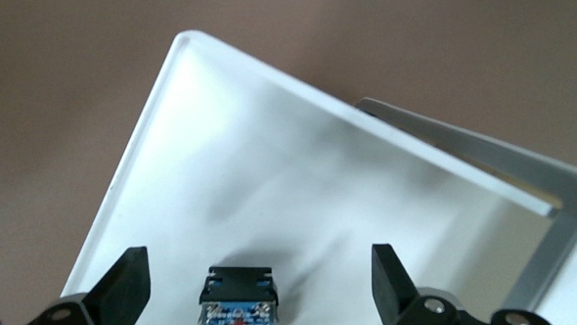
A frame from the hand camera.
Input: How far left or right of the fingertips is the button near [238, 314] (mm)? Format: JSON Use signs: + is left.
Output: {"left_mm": 12}
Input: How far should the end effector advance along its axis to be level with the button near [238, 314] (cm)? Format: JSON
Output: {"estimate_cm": 0.8}
